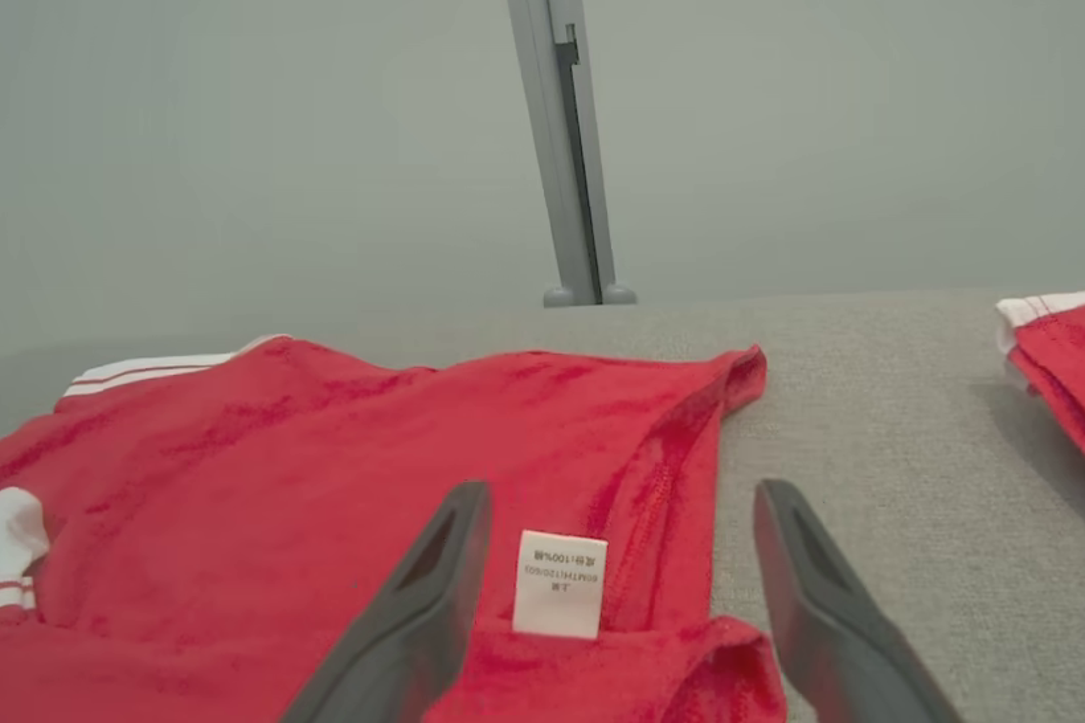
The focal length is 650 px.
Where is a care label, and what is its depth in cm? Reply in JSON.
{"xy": [559, 583], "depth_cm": 19.2}
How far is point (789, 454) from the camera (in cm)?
27.8
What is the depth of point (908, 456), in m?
0.27
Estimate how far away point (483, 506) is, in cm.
10.0
